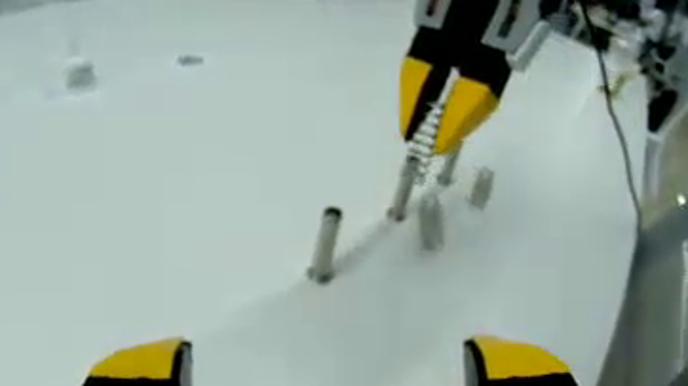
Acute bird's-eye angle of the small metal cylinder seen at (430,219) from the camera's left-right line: 83°
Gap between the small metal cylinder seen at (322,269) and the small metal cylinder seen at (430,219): 87 millimetres
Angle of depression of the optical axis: 37°
